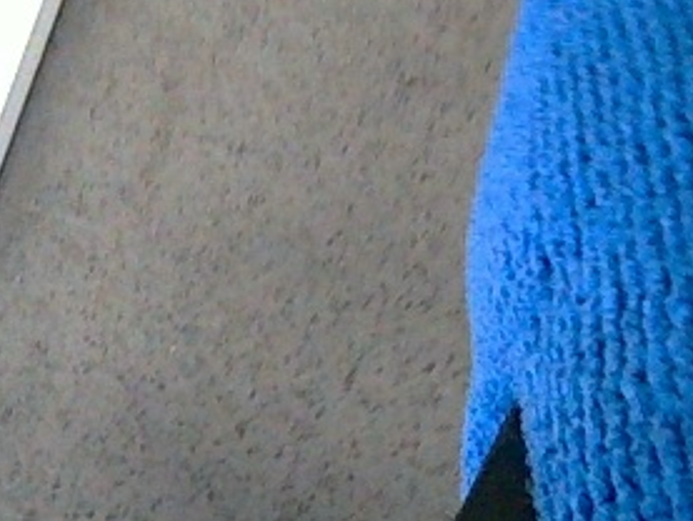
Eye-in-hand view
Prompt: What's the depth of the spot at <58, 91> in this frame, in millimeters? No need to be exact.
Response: Approximately 494 mm

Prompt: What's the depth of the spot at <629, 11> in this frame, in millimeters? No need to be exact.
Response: Approximately 90 mm

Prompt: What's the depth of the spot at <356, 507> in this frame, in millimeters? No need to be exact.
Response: Approximately 328 mm

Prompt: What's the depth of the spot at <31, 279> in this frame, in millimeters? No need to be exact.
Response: Approximately 464 mm

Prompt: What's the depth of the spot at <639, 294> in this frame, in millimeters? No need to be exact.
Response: Approximately 70 mm

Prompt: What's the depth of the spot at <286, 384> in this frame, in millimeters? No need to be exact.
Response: Approximately 360 mm

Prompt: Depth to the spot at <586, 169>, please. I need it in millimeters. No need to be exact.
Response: Approximately 79 mm

